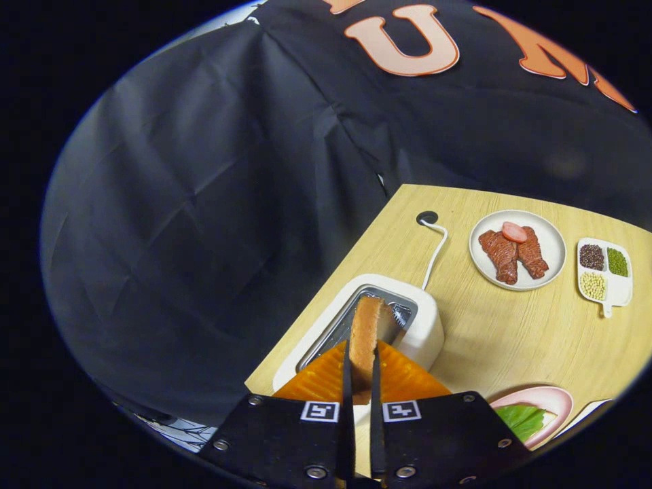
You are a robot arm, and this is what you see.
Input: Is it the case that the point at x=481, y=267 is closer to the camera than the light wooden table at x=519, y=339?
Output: no
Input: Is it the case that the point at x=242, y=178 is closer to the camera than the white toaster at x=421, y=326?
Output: no
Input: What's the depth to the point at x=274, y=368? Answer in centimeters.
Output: ~42.7 cm
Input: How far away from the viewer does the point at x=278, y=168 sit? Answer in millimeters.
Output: ~761 mm
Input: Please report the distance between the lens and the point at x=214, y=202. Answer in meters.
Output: ~0.655 m
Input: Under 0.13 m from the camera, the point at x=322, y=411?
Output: yes
